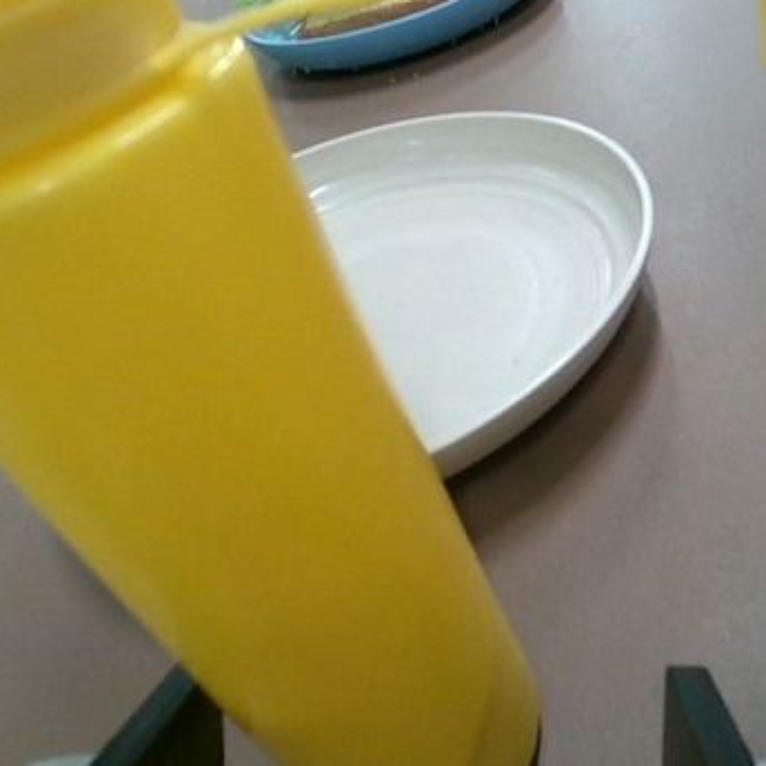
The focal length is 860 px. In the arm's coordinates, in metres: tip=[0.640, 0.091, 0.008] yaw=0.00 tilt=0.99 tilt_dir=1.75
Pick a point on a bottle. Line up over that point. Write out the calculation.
Bottle: pixel (216, 398)
Spot straight below the gripper: (450, 691)
Error right in the image ≈ 0.006 m (measured parallel to the ground, though from here the point appears left of the landing spot)
Error up in the image ≈ -0.019 m (measured parallel to the ground, though from here the point appears above the landing spot)
Image right, in the arm's axes = (cos(yaw), sin(yaw)) = (cos(0.00), sin(0.00)) = (1.000, 0.000)
Image up, in the arm's axes = (-sin(yaw), cos(yaw)) = (0.000, 1.000)
Move = error right × image right + error up × image up = 0.006 × (1.000, 0.000) + (-0.019) × (0.000, 1.000) = (0.006, -0.019) m
New position = tip + move = (0.640, 0.091) + (0.006, -0.019) = (0.646, 0.072) m
Distance to move = √(0.006² + (-0.019)²) = 0.01992 m
Already lined up (within 0.02 m)? 0.01992 < 0.02, so yes
